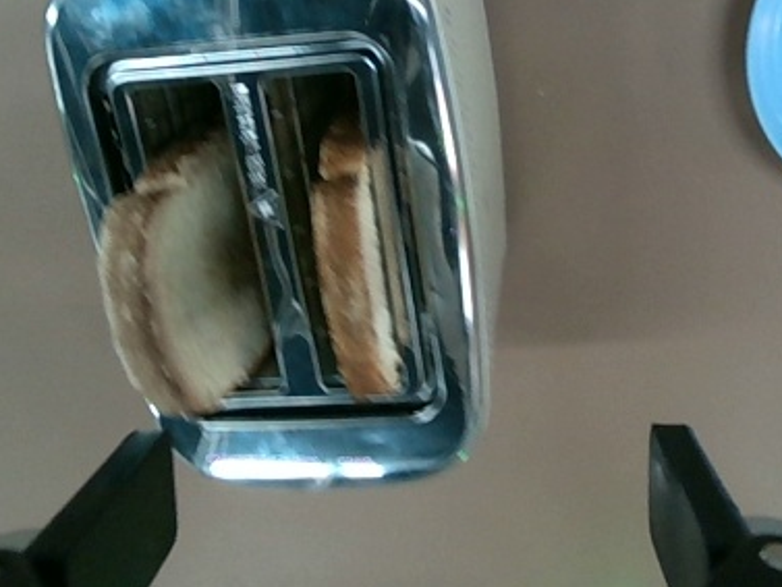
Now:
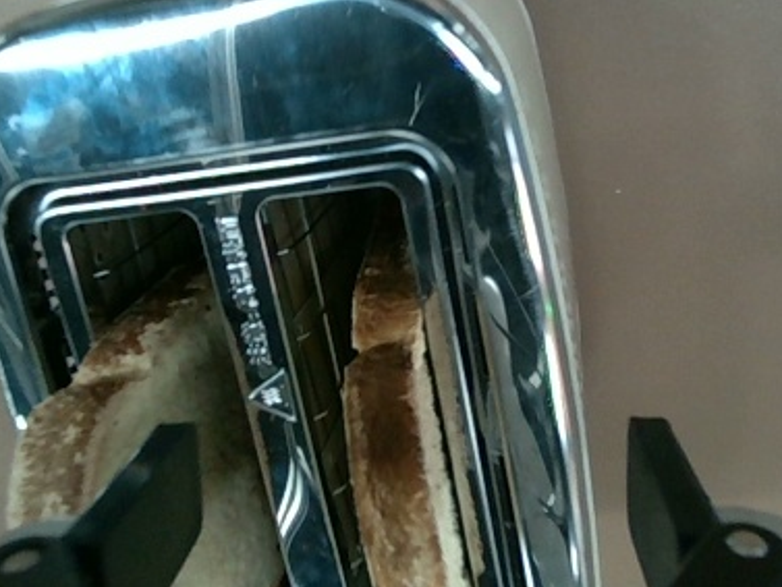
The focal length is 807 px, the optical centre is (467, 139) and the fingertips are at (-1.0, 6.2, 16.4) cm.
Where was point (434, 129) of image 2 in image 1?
[380, 34]
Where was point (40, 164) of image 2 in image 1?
[114, 45]
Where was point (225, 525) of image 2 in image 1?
[230, 300]
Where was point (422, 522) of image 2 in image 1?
[359, 278]
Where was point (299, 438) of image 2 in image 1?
[284, 239]
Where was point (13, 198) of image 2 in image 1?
[95, 67]
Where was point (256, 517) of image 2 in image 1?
[251, 300]
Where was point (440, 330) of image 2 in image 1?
[382, 173]
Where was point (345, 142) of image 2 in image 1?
[320, 39]
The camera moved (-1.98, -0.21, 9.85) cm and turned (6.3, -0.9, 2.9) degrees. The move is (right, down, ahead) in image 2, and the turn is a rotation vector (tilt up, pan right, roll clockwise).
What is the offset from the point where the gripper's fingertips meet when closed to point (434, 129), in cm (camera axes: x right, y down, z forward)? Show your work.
Same point in image 1: (380, 34)
Lens distortion: small
Without the rotation = (380, 34) rotated by (-6.3, 0.9, -2.9) degrees = (391, 128)
Parallax in x = 391 - 434 = -43 px
Pixels from centre = 391 - 467 = -76 px
Depth = (focal length × move right - pixels from centre × move ahead) / parallax = (807 × (-1.98) - (-76) × 9.85) / (-43) = (-1597.86 - (-748.6)) / (-43) = -849.26 / (-43) = 19.8 cm
Right of the camera = (x - centre x) × depth / focal length = (434 - 467) × 19.8 / 807 = -0.8 cm
Down from the camera = (y - centre y) × depth / focal length = (129 - 139) × 19.8 / 807 = -0.2 cm
Offset = (right, down, depth) - fingertips = (-0.8, -0.2, 19.8) - (-1.0, 6.2, 16.4) = (0.2, -6.4, 3.4) cm
Would closing now pinch that exact spot? no
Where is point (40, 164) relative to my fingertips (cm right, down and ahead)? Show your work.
Same point in image 1: (114, 45)
Lens distortion: small
Without the rotation = (114, 45) rotated by (-6.3, 0.9, -2.9) degrees = (129, 152)
Parallax in x = 129 - 40 = 89 px
Pixels from centre = 129 - 467 = -338 px
Depth = (focal length × move right - pixels from centre × move ahead) / parallax = (807 × (-1.98) - (-338) × 9.85) / 89 = (-1597.86 - (-3329.3)) / 89 = 1731.44 / 89 = 19.5 cm
Right of the camera = (x - centre x) × depth / focal length = (40 - 467) × 19.5 / 807 = -10.3 cm
Down from the camera = (y - centre y) × depth / focal length = (164 - 139) × 19.5 / 807 = 0.6 cm
Offset = (right, down, depth) - fingertips = (-10.3, 0.6, 19.5) - (-1.0, 6.2, 16.4) = (-9.3, -5.6, 3.1) cm
Would closing now pinch that exact spot? no
